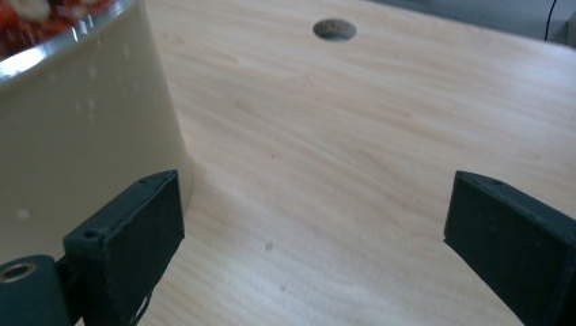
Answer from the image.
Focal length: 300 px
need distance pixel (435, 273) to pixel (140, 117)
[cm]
18.2 centimetres.

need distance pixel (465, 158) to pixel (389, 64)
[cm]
12.4 centimetres.

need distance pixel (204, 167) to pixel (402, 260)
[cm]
15.0 centimetres.

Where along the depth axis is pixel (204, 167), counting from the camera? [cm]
22.2 centimetres.

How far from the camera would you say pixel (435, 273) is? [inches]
6.9 inches.

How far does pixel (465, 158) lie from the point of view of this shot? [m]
0.225 metres.

